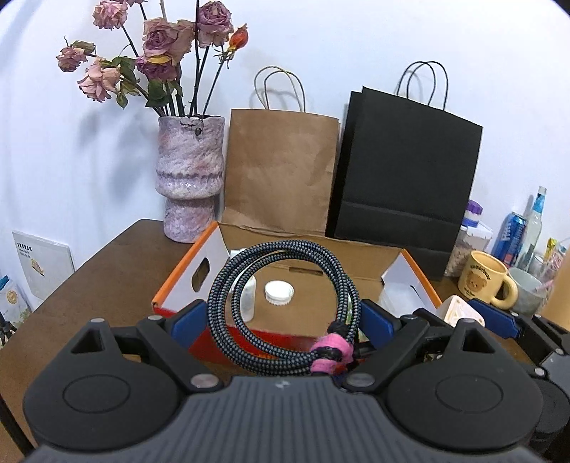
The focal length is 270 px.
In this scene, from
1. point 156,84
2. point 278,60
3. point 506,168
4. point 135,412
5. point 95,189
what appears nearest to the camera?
point 135,412

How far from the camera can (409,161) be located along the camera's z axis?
1.353 ft

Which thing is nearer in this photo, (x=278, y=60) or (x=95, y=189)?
(x=278, y=60)

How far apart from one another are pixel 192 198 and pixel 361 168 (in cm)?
29.7

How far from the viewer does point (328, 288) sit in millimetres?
429

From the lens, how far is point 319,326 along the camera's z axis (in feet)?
1.130

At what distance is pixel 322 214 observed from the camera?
0.499 m

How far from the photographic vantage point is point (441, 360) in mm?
61

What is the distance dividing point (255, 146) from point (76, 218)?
23.90 inches

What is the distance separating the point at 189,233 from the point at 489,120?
734 millimetres

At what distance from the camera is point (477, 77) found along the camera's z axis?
1.346ft

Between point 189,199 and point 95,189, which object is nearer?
point 189,199

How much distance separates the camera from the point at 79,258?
68.9 centimetres

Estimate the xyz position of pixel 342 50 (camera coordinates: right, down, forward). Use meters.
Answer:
(0.118, -0.379, 0.429)

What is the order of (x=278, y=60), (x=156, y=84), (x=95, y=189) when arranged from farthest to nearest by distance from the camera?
(x=95, y=189), (x=278, y=60), (x=156, y=84)

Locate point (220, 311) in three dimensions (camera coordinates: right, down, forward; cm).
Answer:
(-3.5, 4.1, 14.1)

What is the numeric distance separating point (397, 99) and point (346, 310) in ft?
1.304

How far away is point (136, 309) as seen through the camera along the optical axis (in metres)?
0.315

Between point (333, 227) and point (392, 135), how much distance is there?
0.645 ft

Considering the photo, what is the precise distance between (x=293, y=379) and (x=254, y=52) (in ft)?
1.858

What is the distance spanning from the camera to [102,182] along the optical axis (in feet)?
1.899

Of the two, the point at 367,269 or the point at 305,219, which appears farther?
the point at 305,219

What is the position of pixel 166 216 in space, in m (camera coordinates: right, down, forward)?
(-0.235, -0.044, 0.496)
